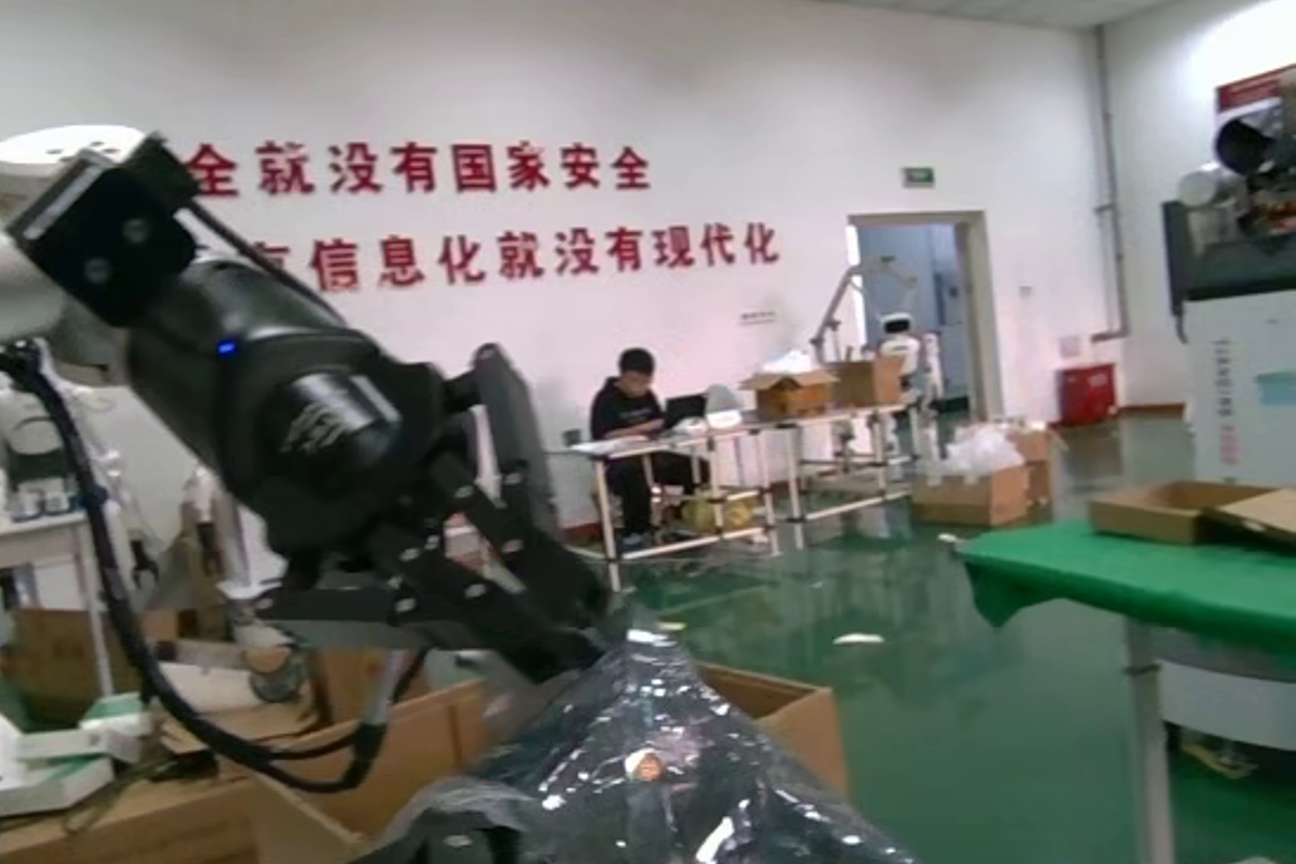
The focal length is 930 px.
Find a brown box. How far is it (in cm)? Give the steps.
Location: (865, 379)
Endpoints: (837, 381), (899, 381)
Apparent size = 899 − 837 = 62 px
Physical size ≈ 33.0 cm
Depth = focal length × physical size / apparent size = 930 × 33.0 / 62 = 495.0 cm
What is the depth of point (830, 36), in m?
6.22
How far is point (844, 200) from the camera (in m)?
6.29
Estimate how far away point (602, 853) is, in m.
0.13
